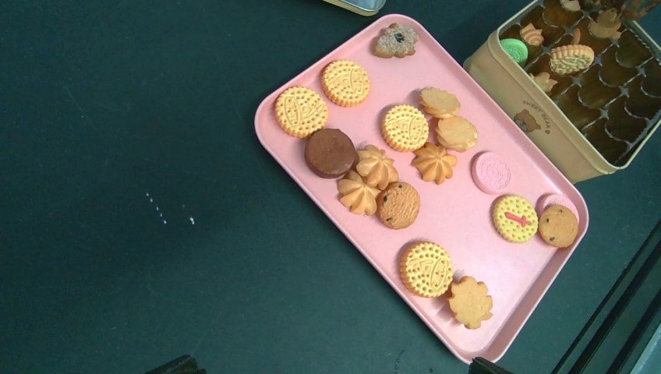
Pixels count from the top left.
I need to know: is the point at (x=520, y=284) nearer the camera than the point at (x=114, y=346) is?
no

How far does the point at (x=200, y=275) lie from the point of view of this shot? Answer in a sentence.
That's 26.4 centimetres.

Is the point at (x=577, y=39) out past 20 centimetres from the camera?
yes

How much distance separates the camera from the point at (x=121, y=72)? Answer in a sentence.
That's 29.0 centimetres.

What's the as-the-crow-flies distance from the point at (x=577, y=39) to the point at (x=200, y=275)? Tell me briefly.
Somewhere around 44.1 centimetres.

